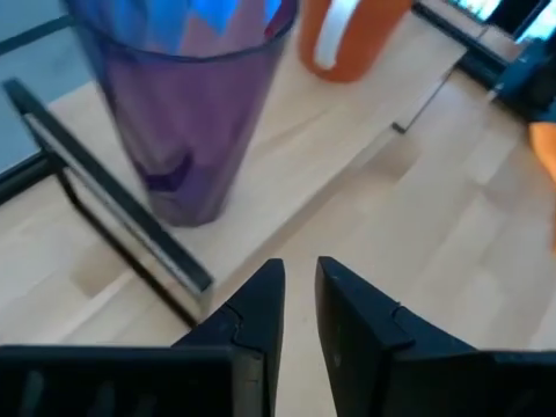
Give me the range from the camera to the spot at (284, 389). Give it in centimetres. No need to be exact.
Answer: 36
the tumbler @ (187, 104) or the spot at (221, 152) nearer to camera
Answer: tumbler @ (187, 104)
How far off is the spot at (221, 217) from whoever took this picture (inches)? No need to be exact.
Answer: 11
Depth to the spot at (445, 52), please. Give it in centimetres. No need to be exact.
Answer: 42
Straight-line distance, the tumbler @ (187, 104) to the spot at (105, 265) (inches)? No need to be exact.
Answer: 12
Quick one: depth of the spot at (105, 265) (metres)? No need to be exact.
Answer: 0.38
